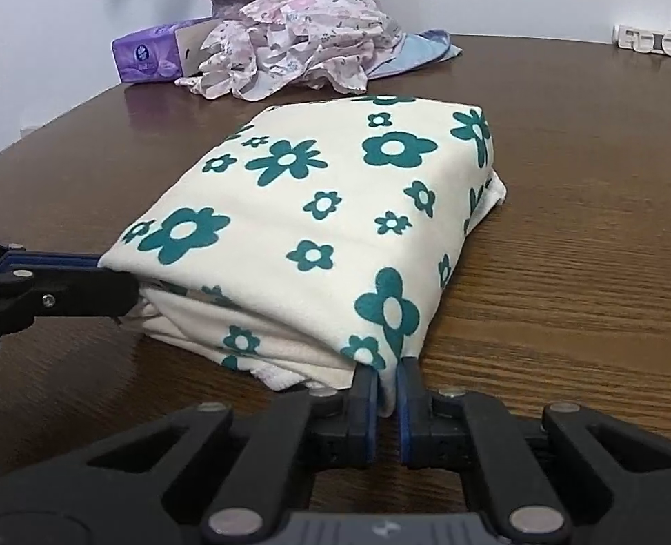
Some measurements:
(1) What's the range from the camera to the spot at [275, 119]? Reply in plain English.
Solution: The spot at [275, 119] sits 229 millimetres from the camera.
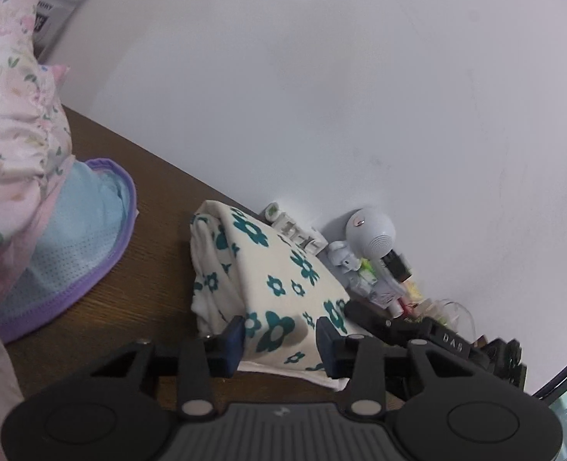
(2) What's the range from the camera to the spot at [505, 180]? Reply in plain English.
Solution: The spot at [505, 180] sits 551 millimetres from the camera.
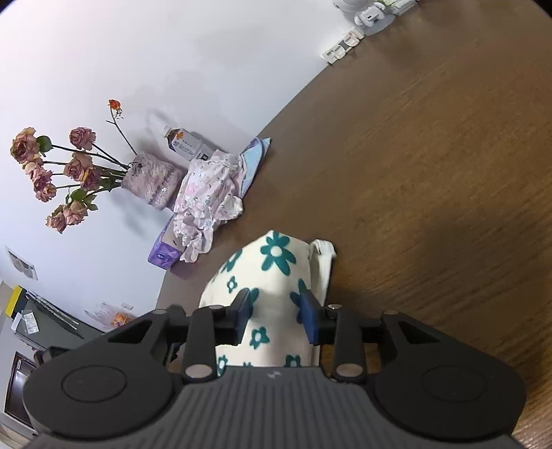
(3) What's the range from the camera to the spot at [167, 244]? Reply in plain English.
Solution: The spot at [167, 244] sits 598 millimetres from the camera.
